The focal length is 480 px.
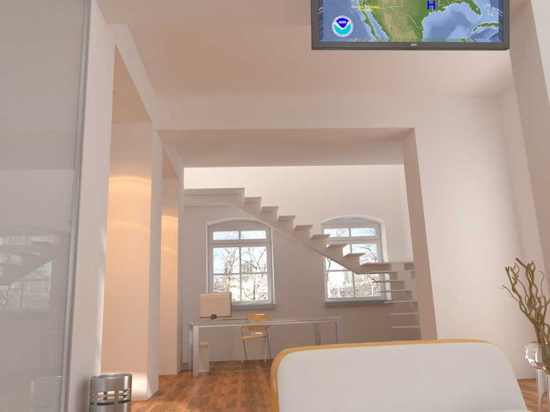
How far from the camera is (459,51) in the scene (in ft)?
16.2

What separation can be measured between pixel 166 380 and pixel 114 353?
1692mm

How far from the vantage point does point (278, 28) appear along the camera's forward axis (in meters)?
4.43

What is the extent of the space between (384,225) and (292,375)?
828 cm

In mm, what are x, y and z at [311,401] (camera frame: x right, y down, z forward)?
(127, 672, 1640)

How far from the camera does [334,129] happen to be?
19.2ft

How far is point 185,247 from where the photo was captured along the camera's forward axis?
30.5 feet

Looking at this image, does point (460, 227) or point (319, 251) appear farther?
point (319, 251)

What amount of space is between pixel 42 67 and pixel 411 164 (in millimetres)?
4611

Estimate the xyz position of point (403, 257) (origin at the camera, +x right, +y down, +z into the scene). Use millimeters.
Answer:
(2565, 1027, 9538)

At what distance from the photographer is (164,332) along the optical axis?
709 cm

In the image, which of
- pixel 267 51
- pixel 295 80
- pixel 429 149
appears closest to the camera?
pixel 267 51

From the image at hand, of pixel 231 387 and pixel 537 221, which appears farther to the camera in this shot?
pixel 231 387

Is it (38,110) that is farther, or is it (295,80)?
(295,80)

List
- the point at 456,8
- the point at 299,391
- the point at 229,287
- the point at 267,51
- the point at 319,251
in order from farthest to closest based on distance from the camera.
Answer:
1. the point at 229,287
2. the point at 319,251
3. the point at 267,51
4. the point at 456,8
5. the point at 299,391

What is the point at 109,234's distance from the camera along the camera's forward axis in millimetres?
5150

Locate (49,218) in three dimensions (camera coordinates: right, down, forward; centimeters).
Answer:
(-119, 7, 252)

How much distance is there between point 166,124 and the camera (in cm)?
569

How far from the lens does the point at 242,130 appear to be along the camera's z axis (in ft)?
18.9

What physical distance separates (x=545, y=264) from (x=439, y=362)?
6.89 feet

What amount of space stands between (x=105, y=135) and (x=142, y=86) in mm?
1563

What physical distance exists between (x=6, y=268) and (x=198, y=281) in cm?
723

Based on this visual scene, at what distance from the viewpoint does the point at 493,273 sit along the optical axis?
5.53 meters
